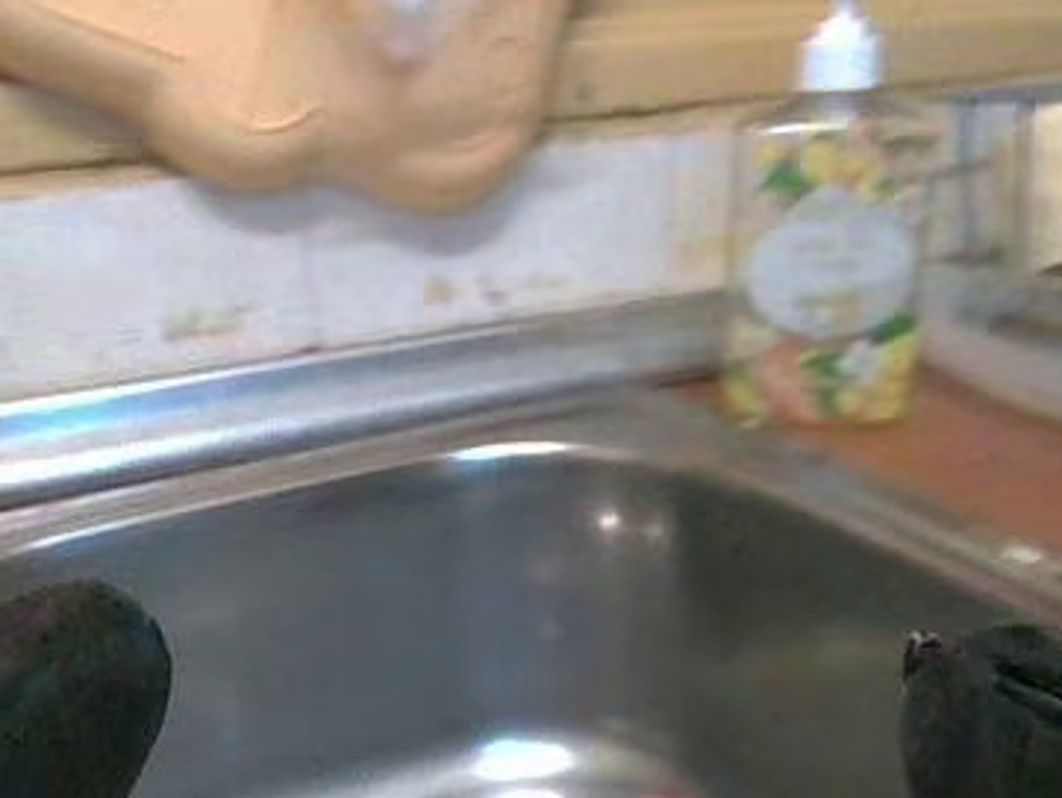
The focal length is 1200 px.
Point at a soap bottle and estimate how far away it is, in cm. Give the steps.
Position in the image: (831, 163)
Opposite edges: (740, 167), (924, 184)
Size in the image = sqrt((924 - 740)^2 + (184 - 167)^2) = 185 px
Physical size: about 7.0 cm
Distance from the camera = focal length * physical size / size in the image = 1200 * 7.0 / 185 = 45.4 cm
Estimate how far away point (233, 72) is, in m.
0.459
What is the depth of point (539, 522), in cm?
47.9
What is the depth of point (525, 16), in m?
0.494
